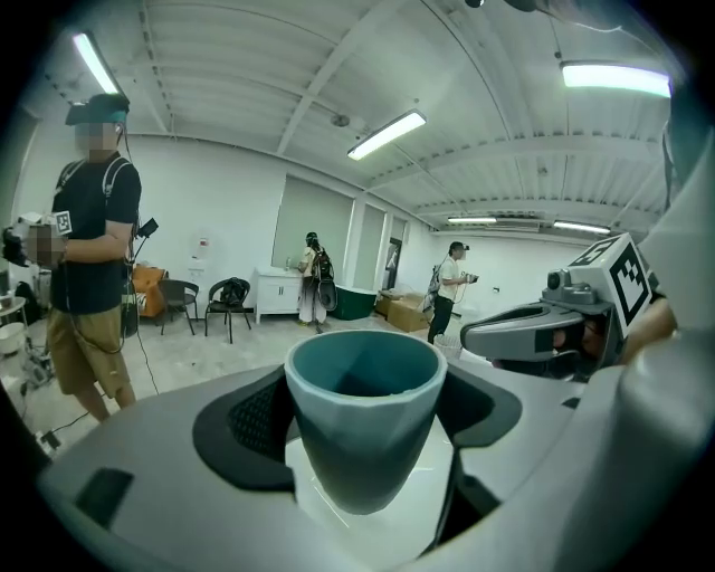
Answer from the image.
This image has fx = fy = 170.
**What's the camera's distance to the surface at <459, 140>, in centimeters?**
About 148.2 centimeters.

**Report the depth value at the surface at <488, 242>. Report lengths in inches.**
Roughly 150.6 inches.

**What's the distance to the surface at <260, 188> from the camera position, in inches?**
Estimated at 86.0 inches.

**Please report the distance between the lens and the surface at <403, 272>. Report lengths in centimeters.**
It's 450.8 centimeters away.

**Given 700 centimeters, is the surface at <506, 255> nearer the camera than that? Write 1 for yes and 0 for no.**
1

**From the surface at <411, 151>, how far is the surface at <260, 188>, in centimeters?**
Roughly 230.1 centimeters.

